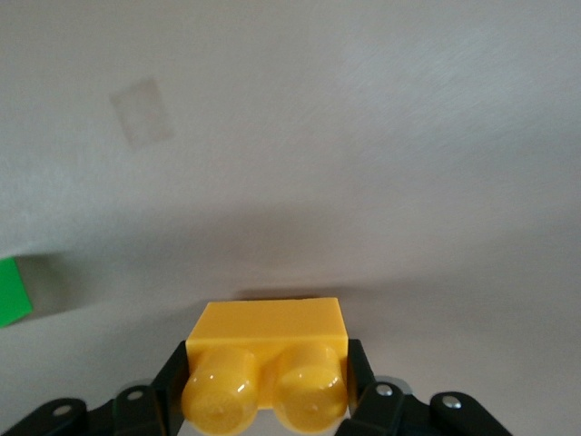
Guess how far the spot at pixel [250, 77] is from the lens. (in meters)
About 0.167 meters from the camera.

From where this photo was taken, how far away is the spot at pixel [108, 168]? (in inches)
I'd estimate 6.8 inches.

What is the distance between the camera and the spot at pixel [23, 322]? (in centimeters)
Looks like 18.4 centimeters.

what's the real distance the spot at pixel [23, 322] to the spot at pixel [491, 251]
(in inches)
It comes to 9.8 inches.

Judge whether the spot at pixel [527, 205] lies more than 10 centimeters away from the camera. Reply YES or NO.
YES

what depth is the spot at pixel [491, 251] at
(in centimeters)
18.2 centimeters, roughly.

